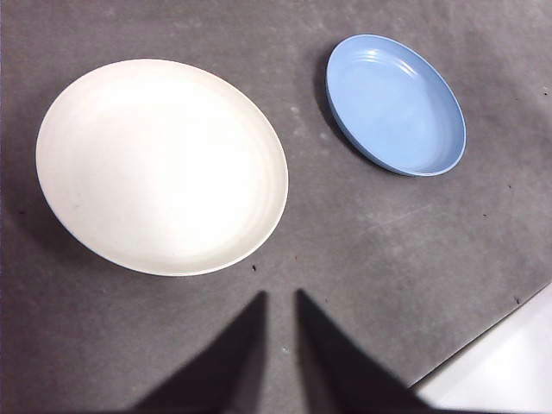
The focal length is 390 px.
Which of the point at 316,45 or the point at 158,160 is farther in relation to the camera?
the point at 316,45

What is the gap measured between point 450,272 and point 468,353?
0.082 metres

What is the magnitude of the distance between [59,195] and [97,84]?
0.103 m

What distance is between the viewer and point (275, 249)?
35.9cm

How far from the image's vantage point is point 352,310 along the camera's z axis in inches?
14.36

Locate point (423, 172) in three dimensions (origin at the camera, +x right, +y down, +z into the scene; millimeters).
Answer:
(165, -41, 457)

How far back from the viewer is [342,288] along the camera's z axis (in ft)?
1.215

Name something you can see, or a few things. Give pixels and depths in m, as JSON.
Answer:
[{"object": "blue plate", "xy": [396, 103], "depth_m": 0.500}, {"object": "white plate", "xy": [162, 165], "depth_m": 0.345}]

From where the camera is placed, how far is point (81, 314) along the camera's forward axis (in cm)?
27.8

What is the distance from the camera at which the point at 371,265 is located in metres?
0.393

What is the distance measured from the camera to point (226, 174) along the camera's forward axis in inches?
14.41

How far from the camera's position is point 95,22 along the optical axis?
37.7 centimetres

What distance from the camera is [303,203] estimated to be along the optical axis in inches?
15.38

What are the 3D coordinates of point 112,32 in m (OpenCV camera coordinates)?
(-0.164, -0.169, 0.380)

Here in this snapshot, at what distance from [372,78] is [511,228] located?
10.21 inches

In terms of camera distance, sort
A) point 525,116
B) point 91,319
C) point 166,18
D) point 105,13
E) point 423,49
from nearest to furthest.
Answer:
point 91,319 < point 105,13 < point 166,18 < point 423,49 < point 525,116

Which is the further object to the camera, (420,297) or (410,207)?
(410,207)

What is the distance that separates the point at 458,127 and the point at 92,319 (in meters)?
0.463
